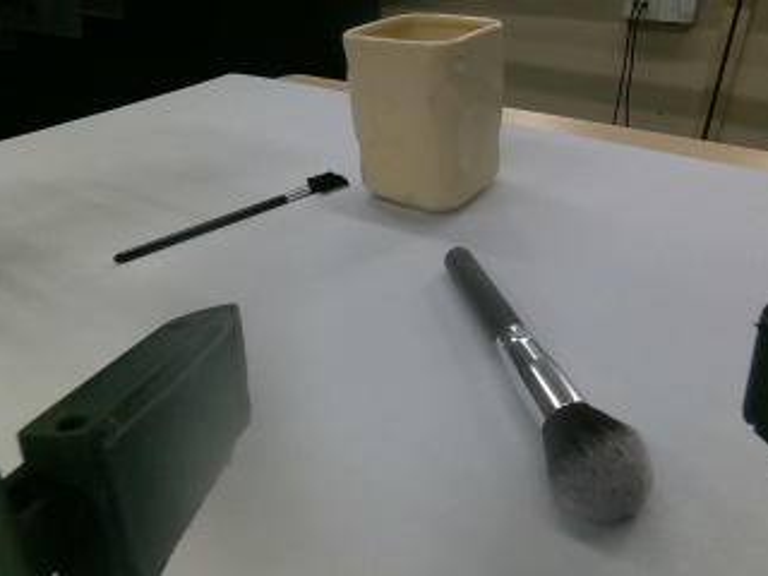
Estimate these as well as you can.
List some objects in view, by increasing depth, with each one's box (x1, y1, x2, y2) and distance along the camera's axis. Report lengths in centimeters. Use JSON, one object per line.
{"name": "makeup brush", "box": [444, 247, 650, 523], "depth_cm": 16.3}
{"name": "beige ceramic cup", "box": [343, 14, 504, 211], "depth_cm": 29.5}
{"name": "black eyebrow brush", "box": [113, 173, 348, 264], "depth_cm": 38.9}

